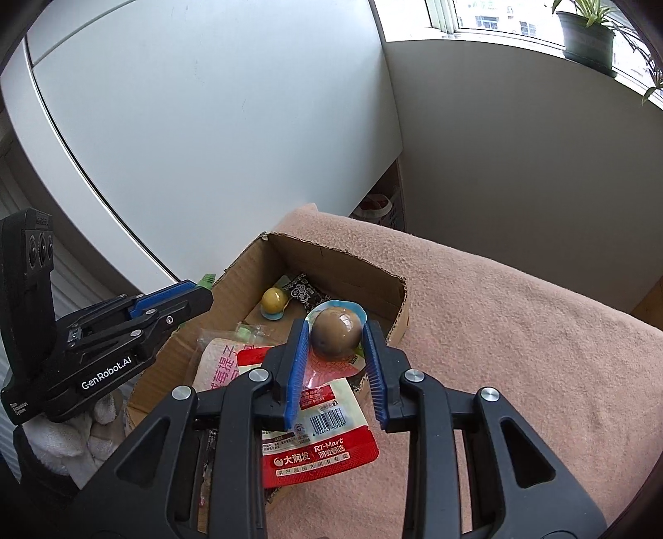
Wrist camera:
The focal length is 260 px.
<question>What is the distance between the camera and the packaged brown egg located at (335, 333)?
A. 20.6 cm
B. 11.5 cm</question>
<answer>B</answer>
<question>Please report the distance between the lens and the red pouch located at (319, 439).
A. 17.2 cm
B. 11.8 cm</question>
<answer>B</answer>
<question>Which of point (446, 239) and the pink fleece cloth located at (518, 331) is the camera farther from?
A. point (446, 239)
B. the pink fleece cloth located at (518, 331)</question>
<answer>A</answer>
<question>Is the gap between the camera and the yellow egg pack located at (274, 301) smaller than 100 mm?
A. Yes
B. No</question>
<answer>B</answer>
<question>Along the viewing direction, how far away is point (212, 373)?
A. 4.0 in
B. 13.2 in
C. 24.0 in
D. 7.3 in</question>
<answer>D</answer>
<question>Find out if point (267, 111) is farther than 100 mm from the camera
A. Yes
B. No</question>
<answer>A</answer>
